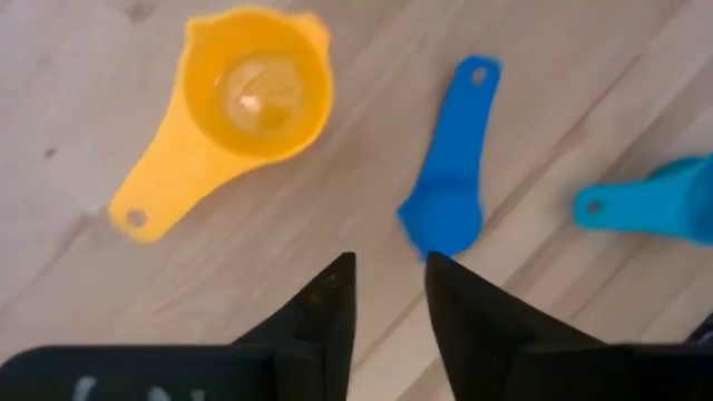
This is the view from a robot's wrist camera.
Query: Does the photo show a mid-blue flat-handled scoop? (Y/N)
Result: Y.
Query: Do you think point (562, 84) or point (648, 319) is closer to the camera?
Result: point (562, 84)
